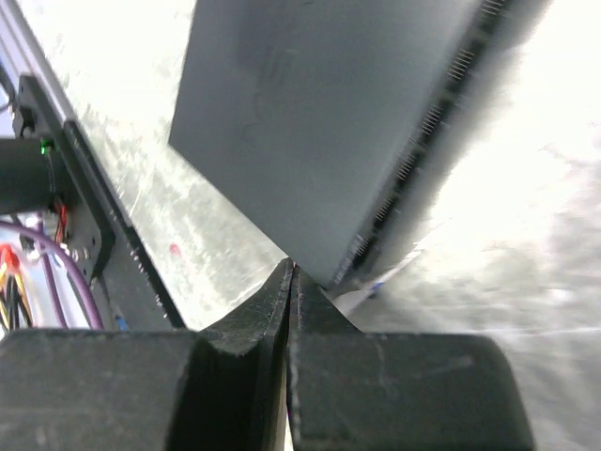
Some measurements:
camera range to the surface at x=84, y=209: 276 mm
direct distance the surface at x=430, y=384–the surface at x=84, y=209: 304 mm
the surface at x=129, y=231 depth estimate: 260 mm
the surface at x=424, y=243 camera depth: 117 mm
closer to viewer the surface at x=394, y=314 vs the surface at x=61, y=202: the surface at x=394, y=314
